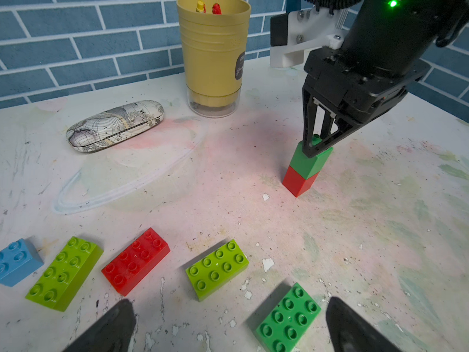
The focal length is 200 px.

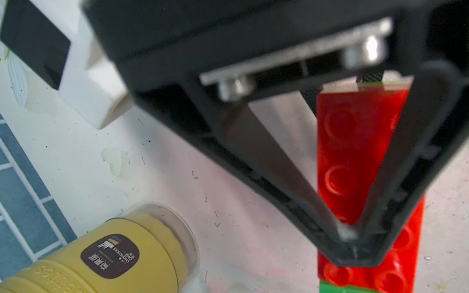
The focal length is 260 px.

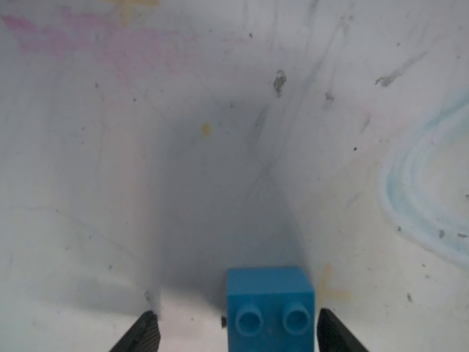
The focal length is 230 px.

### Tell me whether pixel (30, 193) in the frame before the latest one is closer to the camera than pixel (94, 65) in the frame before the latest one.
No

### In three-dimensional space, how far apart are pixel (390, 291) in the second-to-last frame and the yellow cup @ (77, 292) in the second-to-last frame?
19.9 centimetres

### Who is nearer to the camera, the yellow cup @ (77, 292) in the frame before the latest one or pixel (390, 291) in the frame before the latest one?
Pixel (390, 291) in the frame before the latest one

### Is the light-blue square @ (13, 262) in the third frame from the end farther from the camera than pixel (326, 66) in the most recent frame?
Yes

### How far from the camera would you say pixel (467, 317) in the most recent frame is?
10.1 centimetres

